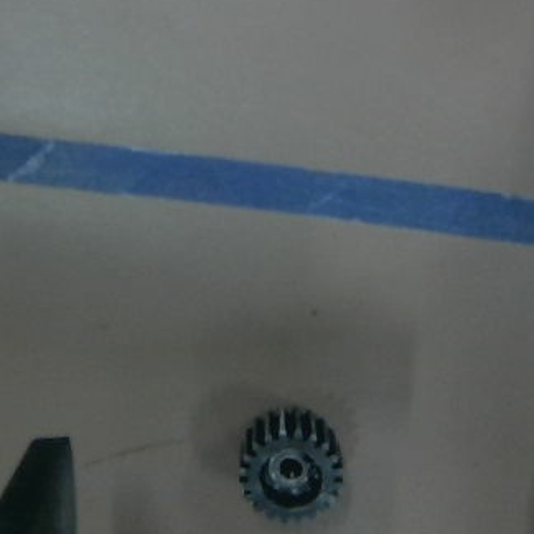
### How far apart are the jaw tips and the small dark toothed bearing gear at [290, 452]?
0.3 cm

